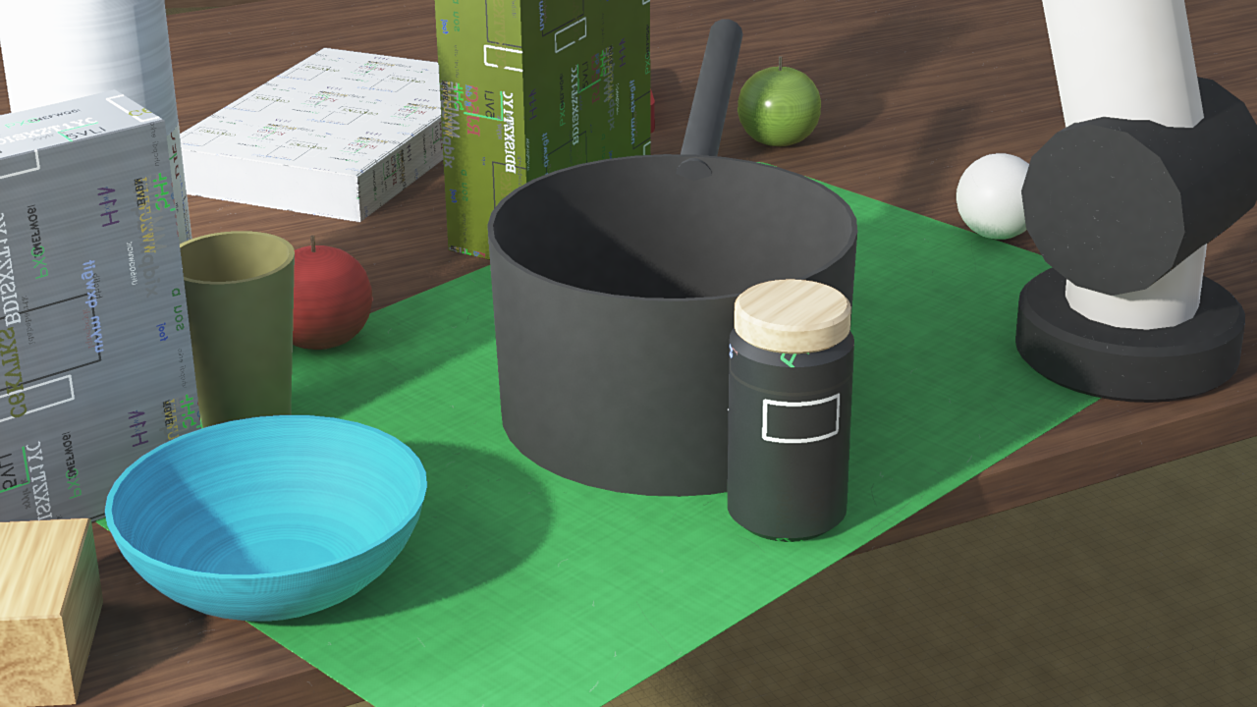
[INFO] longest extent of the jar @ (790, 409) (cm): 13.1
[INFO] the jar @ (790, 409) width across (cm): 6.0
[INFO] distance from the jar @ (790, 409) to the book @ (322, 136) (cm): 57.9
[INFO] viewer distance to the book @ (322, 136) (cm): 145.8
